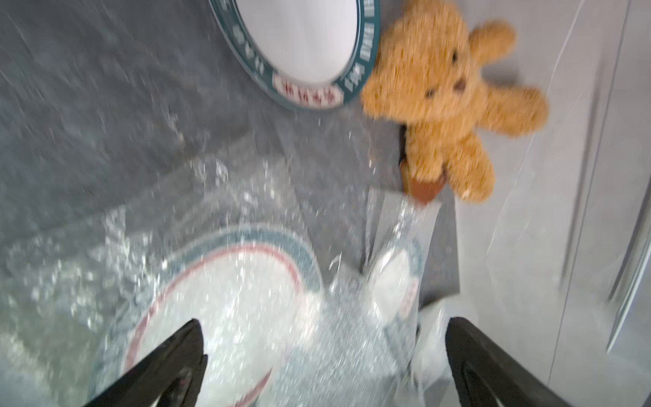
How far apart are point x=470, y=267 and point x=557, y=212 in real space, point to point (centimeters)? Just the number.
27.4
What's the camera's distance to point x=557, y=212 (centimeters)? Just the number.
50.7
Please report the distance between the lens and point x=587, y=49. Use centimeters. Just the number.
36.6
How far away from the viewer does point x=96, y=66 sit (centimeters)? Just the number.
15.3
